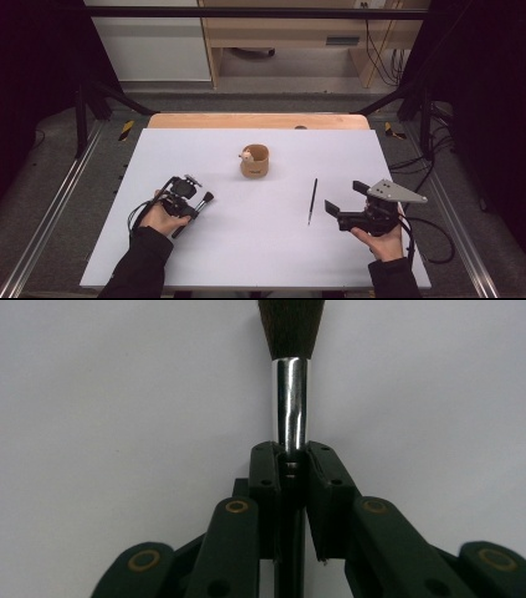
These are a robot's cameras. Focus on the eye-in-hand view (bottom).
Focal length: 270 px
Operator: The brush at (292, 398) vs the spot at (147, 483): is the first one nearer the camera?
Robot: yes
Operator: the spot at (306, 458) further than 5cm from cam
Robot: yes
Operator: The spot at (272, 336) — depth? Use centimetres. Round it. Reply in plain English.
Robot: Measured from the camera, the spot at (272, 336) is 8cm away.
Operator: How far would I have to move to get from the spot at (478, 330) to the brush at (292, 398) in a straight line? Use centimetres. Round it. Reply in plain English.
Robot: The spot at (478, 330) and the brush at (292, 398) are 10cm apart.
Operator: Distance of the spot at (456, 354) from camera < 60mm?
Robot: no
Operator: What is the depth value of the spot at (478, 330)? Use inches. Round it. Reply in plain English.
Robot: From where the picture was taken, the spot at (478, 330) is about 4in away.
